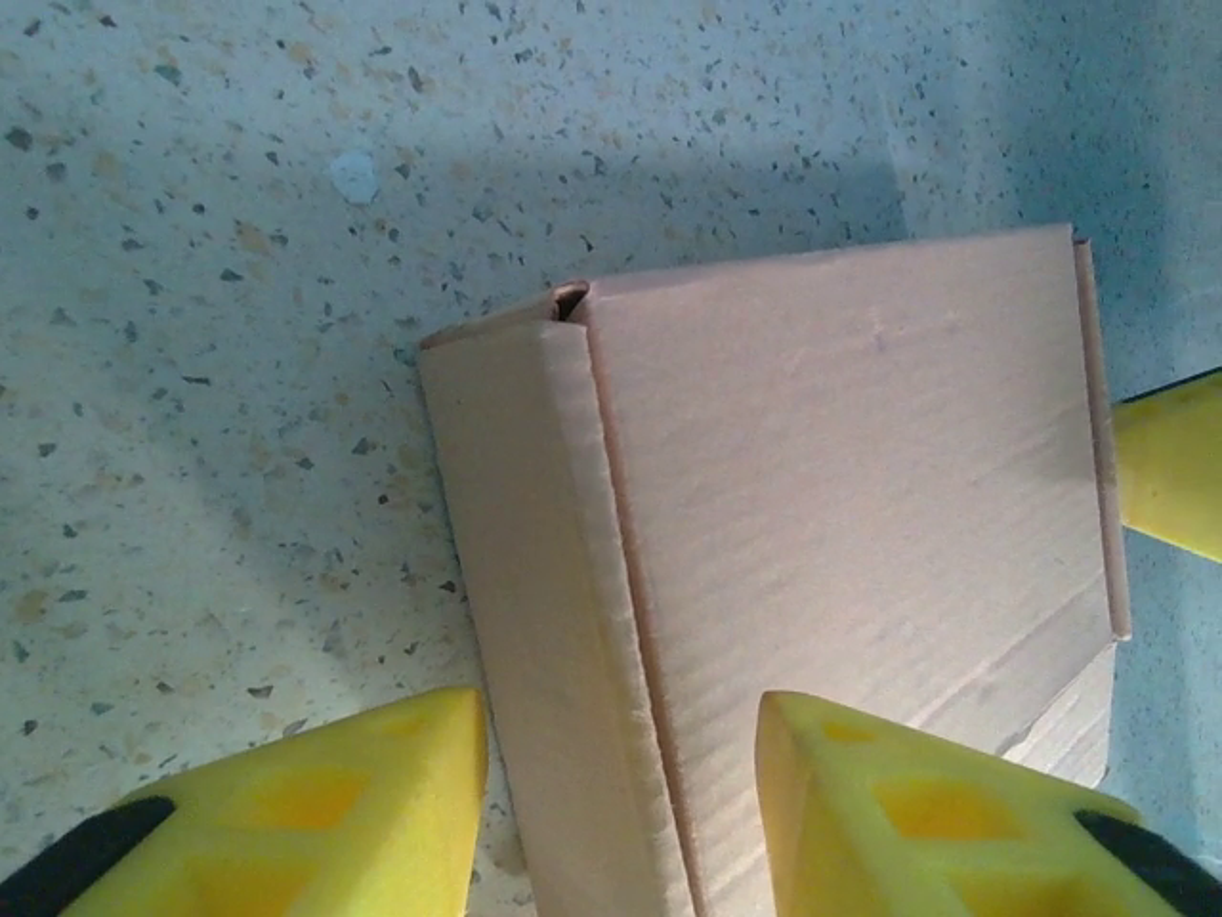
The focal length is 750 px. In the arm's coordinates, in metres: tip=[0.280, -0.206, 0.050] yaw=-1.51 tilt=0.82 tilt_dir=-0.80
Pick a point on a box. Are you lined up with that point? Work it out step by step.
Box: at (821, 472)
Spot straight below the gripper: (609, 725)
Offset right in the picture ≈ 0.037 m
Offset up in the picture ≈ 0.033 m
Picture right, in the arm's axes = (cos(yaw), sin(yaw)) = (cos(-1.51), sin(-1.51)) = (0.061, -0.998)
Picture up, in the arm's axes = (-sin(yaw), cos(yaw)) = (0.998, 0.061)
Move = offset right · picture right + offset up · picture up = 0.037 · (0.061, -0.998) + 0.033 · (0.998, 0.061) = (0.035, -0.035) m
Goal = tip + move = (0.280, -0.206) + (0.035, -0.035) = (0.315, -0.241) m
Length of the move = √(0.035² + (-0.035)²) = 0.049 m
Lined up (within 0.02 m)? 0.049 ≥ 0.02, so no
